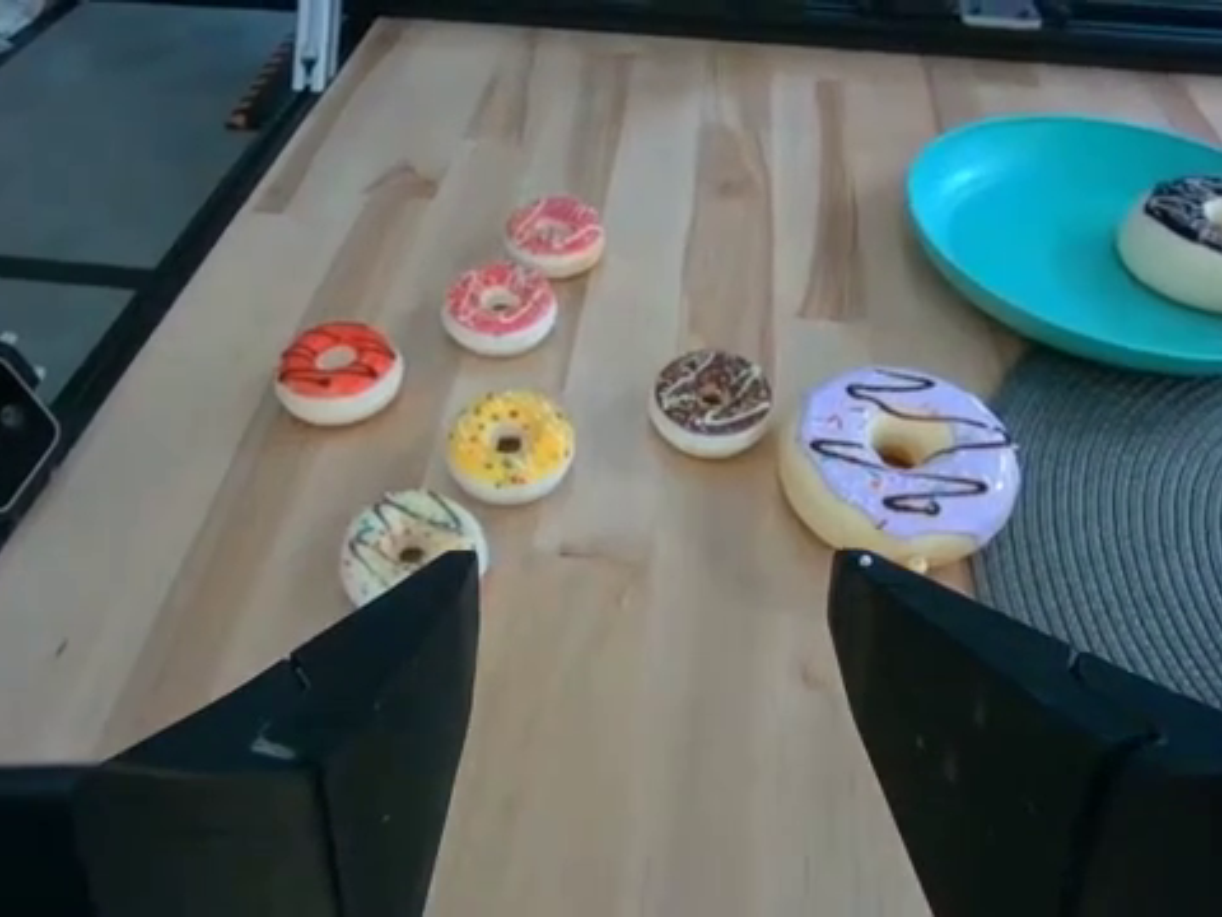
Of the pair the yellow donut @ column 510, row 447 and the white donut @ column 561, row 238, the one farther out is the white donut.
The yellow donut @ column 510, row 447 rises 18 millimeters from the table.
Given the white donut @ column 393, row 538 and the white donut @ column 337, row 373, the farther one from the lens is the white donut @ column 337, row 373.
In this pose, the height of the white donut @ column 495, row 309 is 17 millimeters.
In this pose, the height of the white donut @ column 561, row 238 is 17 millimeters.
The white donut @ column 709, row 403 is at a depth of 319 millimeters.
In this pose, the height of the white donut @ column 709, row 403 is 18 millimeters.
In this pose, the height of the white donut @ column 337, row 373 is 20 millimeters.
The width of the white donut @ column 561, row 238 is 45 millimeters.
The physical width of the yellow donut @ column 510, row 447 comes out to 46 millimeters.
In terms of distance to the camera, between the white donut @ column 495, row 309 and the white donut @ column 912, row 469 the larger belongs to the white donut @ column 495, row 309.
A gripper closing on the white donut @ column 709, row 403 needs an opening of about 47 millimeters.
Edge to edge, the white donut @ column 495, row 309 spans 48 millimeters.
